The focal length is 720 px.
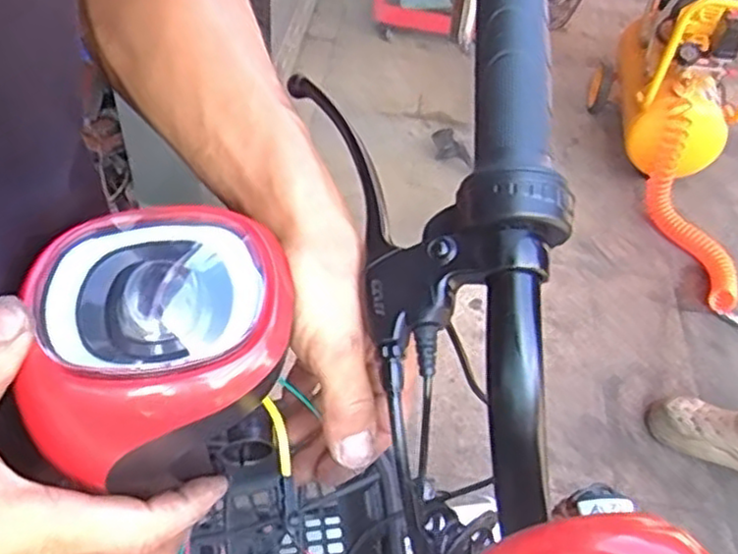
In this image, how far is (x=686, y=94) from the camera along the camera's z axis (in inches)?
65.66

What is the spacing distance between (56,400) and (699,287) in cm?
163.3

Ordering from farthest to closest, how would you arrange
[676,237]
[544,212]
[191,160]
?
[676,237] → [191,160] → [544,212]

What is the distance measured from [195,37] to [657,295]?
151.2 centimetres

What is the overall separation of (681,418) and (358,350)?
1.232 m

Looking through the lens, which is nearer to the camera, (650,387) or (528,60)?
(528,60)

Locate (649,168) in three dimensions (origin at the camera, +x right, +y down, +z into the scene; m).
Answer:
(0.698, -0.270, 1.792)

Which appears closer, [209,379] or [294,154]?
[209,379]

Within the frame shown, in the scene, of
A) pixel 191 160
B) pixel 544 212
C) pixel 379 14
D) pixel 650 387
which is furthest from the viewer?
pixel 379 14

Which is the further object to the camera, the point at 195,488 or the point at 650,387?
the point at 650,387

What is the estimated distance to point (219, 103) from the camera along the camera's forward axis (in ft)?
1.119

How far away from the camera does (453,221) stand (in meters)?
0.311

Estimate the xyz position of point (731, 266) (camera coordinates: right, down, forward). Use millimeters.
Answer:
(829, -24, 1648)

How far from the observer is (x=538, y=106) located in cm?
30.9

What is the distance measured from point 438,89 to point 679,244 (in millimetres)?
792

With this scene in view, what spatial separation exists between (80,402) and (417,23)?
1.943 metres

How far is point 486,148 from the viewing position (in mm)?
309

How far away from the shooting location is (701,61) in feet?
5.437

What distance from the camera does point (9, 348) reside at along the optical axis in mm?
260

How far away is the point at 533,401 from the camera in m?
0.290

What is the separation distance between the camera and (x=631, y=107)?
1783 millimetres

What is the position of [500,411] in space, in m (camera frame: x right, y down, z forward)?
(0.054, 0.055, 0.296)

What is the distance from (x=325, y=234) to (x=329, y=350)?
0.054 m
